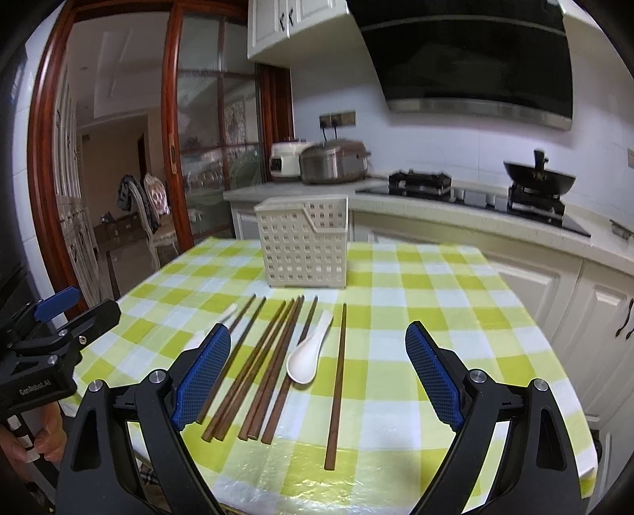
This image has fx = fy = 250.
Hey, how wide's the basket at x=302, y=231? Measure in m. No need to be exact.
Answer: 0.14
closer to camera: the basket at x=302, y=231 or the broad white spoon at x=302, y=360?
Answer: broad white spoon
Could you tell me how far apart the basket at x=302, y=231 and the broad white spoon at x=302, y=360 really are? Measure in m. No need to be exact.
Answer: 0.20
